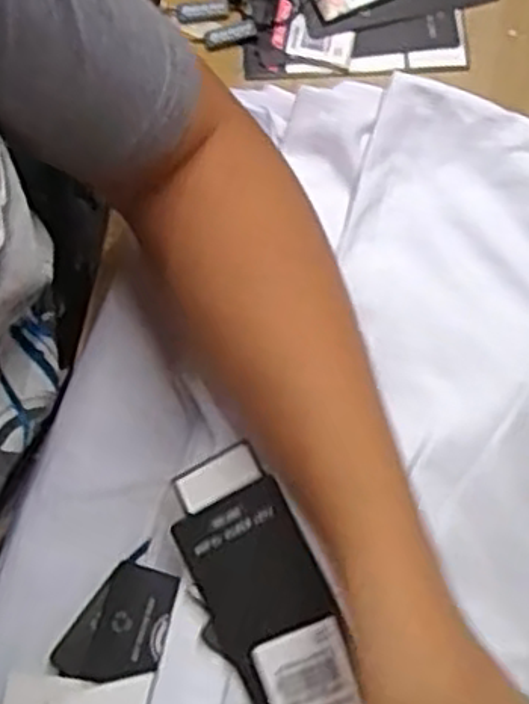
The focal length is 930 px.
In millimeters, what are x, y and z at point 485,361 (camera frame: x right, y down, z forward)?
(91, 4, 388)

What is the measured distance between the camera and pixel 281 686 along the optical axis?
0.364 metres

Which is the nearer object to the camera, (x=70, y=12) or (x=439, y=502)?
(x=70, y=12)

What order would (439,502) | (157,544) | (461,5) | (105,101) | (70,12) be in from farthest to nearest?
(461,5)
(157,544)
(439,502)
(105,101)
(70,12)

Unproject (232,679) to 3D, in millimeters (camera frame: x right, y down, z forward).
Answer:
(-13, 128, 373)

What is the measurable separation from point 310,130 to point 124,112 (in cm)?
12.2

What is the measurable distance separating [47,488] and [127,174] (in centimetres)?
16.3

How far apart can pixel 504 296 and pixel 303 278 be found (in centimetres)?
10.5

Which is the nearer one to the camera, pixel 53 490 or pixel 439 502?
pixel 439 502

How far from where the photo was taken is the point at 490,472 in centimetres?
38.2

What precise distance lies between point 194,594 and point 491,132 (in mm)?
234

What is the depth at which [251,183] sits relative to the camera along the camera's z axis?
13.25 inches

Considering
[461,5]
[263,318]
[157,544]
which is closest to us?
[263,318]

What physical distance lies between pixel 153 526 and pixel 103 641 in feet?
0.174

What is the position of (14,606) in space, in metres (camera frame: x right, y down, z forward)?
(-0.114, 0.115, 0.423)

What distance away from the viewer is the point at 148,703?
15.18 inches

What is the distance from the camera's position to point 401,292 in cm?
39.7

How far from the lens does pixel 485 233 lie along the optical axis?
0.398 meters

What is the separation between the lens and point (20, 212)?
11.48 inches

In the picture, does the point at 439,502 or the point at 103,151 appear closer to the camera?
the point at 103,151

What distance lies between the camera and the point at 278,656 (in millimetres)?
366

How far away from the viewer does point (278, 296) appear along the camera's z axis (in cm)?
33.4

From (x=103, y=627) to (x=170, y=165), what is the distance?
7.97 inches
